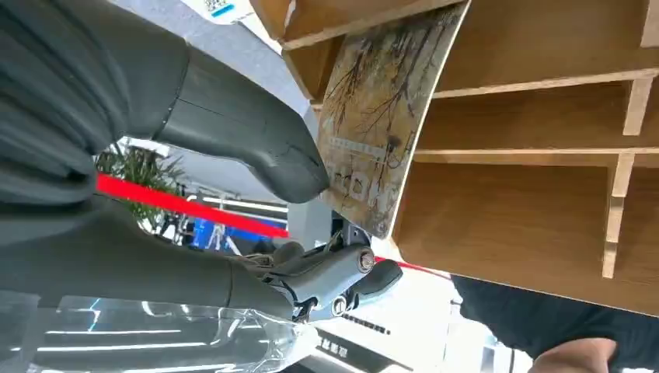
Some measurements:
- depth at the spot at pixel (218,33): 158 centimeters.
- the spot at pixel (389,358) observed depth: 493 centimeters.
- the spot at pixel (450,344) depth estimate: 514 centimeters.
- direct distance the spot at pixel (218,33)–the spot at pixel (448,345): 531 centimeters.
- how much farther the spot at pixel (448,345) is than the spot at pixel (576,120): 504 centimeters.
